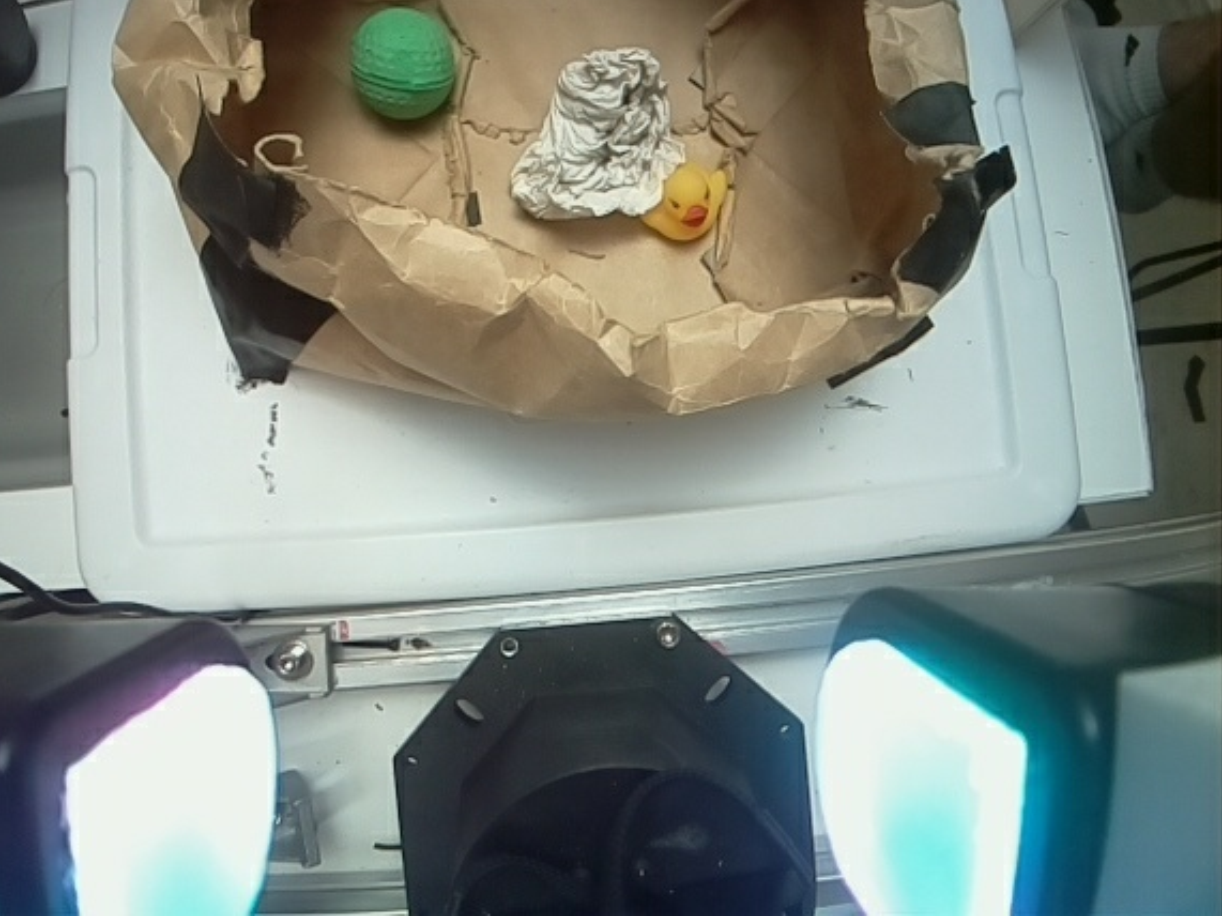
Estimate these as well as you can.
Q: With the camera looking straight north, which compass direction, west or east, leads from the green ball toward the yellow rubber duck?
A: east
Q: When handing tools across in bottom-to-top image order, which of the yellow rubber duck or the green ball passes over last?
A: the green ball
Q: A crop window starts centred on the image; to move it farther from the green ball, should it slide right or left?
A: right
